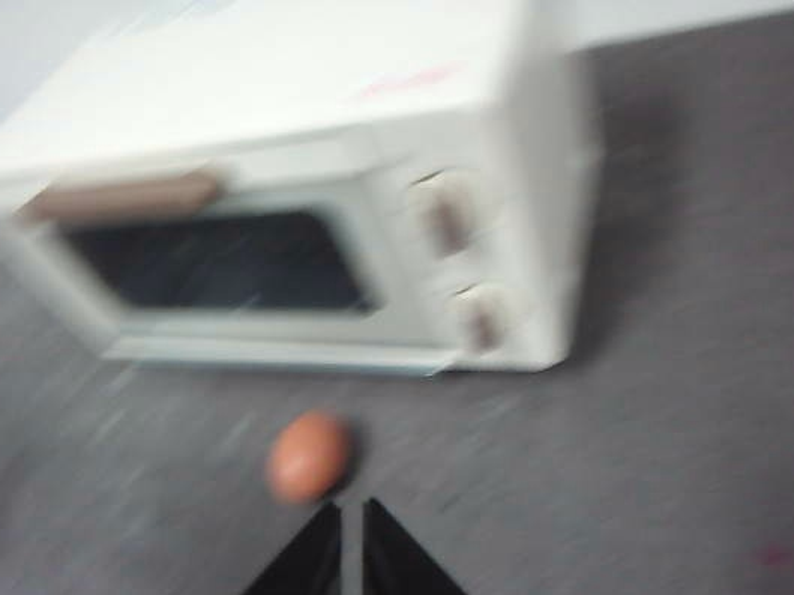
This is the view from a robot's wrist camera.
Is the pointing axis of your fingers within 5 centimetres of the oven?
yes

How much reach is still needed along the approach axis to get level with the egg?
25 centimetres

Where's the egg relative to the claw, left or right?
left

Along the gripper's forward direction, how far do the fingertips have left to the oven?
27 centimetres

